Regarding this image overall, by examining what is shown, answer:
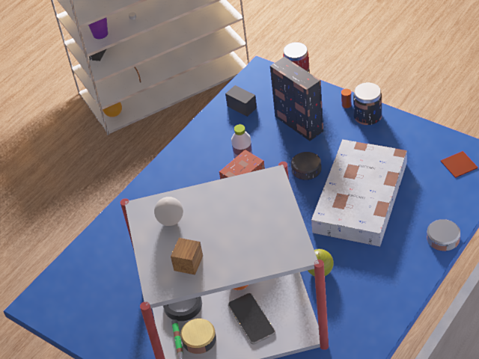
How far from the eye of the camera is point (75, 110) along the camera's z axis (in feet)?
13.739

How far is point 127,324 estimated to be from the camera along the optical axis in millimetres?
2470

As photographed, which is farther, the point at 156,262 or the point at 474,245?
the point at 474,245

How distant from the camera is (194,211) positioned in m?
2.273

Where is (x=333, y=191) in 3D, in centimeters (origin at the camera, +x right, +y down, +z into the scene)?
(25.4, 3.1, 263.8)

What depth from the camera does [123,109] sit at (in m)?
4.142

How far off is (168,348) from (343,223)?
0.564 meters

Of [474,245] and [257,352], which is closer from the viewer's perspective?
[257,352]

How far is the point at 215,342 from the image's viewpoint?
2383 millimetres

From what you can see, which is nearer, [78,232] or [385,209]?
[385,209]

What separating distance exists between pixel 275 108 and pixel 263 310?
71.1 cm

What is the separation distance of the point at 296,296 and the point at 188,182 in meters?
0.523

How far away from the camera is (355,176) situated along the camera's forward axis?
2.665 meters

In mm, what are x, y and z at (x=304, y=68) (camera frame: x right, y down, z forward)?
(197, -335, 2934)

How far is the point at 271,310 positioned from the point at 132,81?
184.3 centimetres

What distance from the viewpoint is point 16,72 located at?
440.5cm

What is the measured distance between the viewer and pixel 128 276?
2577 mm

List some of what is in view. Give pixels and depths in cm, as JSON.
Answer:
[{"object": "box", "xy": [360, 192], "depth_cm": 262.4}]
